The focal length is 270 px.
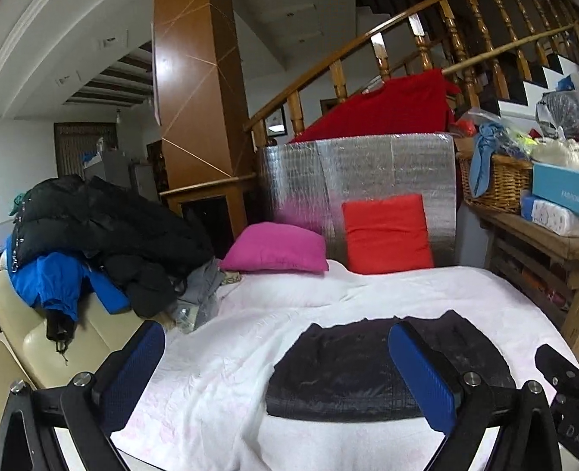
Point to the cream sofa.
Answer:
(17, 338)

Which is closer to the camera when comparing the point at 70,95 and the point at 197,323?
the point at 197,323

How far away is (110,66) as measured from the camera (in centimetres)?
256.1

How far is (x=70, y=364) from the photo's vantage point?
1.539 feet

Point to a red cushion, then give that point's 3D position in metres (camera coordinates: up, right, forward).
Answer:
[386,234], at (0.005, 0.461, 1.198)

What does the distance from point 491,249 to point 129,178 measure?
5.23 m

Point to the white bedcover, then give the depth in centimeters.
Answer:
(211,372), 61.2 centimeters

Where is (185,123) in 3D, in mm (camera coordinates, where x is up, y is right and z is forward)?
(579, -523, 1193)

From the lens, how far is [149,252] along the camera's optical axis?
2.511 feet

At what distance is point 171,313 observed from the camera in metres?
0.85

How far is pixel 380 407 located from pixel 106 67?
13.563ft

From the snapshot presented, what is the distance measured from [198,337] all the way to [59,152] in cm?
453.5

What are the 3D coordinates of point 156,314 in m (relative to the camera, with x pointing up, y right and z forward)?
(-0.255, -0.430, 0.752)

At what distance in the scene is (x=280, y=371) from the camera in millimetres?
520

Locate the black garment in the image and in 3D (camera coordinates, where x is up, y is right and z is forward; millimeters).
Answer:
[362,372], at (-277, 153, 471)

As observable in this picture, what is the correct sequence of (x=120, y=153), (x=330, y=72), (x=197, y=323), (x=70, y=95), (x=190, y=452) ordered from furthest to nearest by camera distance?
(x=120, y=153)
(x=70, y=95)
(x=330, y=72)
(x=197, y=323)
(x=190, y=452)

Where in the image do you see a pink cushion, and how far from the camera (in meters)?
(276, 249), 0.994 meters

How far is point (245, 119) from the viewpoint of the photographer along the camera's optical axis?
1404 millimetres

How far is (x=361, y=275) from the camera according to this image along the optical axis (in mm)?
1083

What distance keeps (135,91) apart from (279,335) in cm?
509.0

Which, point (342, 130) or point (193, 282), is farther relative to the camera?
point (342, 130)

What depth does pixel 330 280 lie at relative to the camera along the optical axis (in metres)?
0.98
